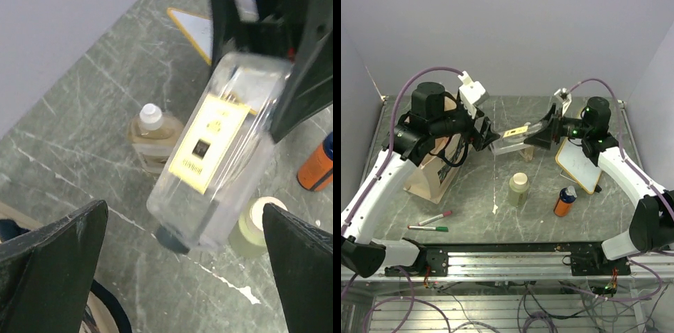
Prompt: Compute the depth of the amber bottle at pixel (x=152, y=132) in camera coordinates.
Response: 40 centimetres

Prompt: The amber bottle at pixel (x=152, y=132), left of the hand or right of it?
Response: left

